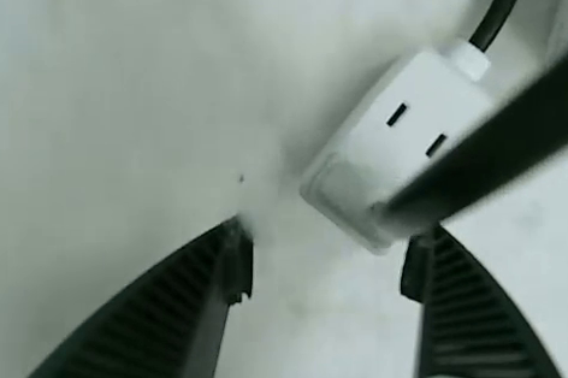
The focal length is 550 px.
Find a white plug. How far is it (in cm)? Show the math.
Pixel: (426, 101)
Endpoints: (336, 223), (470, 45)
Span in pixels = √((470 − 336)² + (223 − 45)²) = 223 px
Actual span ≈ 5.9 cm
Depth = focal length × actual span ÷ span in pixels = 550 × 5.9 ÷ 223 = 14.6 cm
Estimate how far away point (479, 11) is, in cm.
15.0
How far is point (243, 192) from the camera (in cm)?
16.6
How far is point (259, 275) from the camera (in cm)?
16.7
